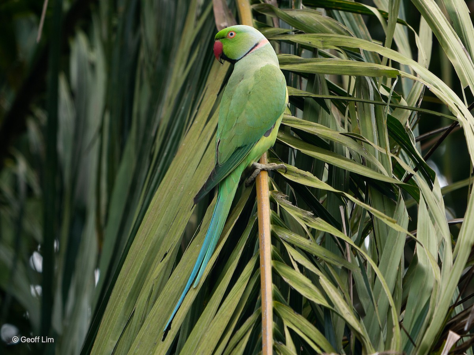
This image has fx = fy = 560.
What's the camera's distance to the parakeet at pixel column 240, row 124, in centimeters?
The parakeet at pixel column 240, row 124 appears at a camera distance of 67.3 cm.
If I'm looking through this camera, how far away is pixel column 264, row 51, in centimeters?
Pixel column 264, row 51 has a depth from the camera of 71.8 cm.
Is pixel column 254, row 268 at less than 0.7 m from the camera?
Yes.
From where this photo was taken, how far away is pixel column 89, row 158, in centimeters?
The distance between the lens and pixel column 89, row 158 is 99.3 cm.
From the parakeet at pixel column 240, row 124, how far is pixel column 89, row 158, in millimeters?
In the real scene, the parakeet at pixel column 240, row 124 and pixel column 89, row 158 are separated by 416 mm, point to point.
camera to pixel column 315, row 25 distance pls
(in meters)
Seen from the camera, pixel column 315, row 25 lies at a depth of 0.705 m.
